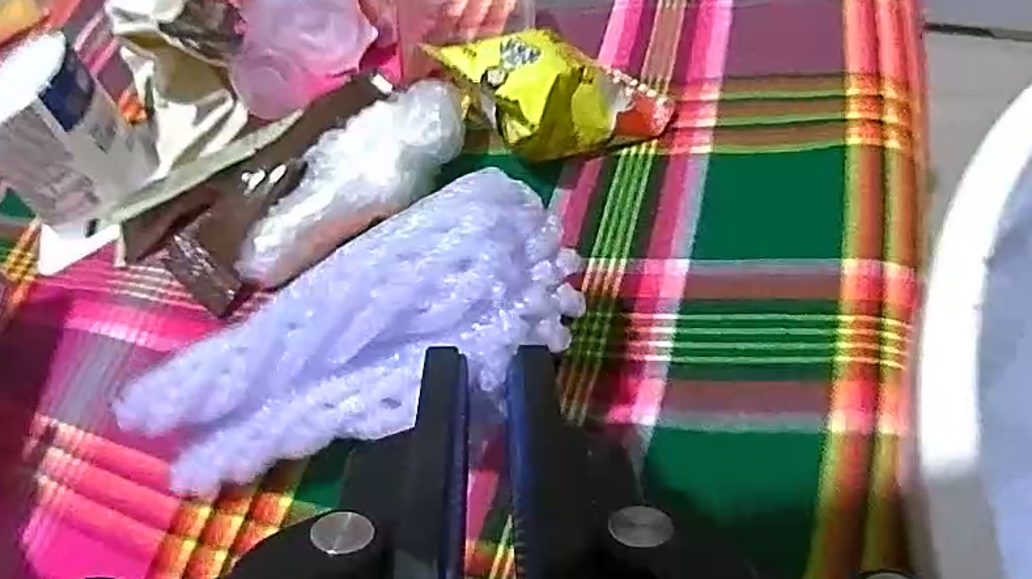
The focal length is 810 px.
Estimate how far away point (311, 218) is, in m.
0.207
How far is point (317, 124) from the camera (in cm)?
22.8
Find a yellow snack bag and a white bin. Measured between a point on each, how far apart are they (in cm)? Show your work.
Yellow snack bag: at (550, 93), depth: about 19.4 cm
White bin: at (955, 289), depth: about 14.4 cm
Offset in the image plane: about 9.2 cm
Depth offset = 19.4 - 14.4 = 5.0 cm
Straight-line distance = sqrt(offset in the image plane^2 + depth offset^2) = sqrt(9.2^2 + 5.0^2) = 10.5 cm
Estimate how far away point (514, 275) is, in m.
0.125
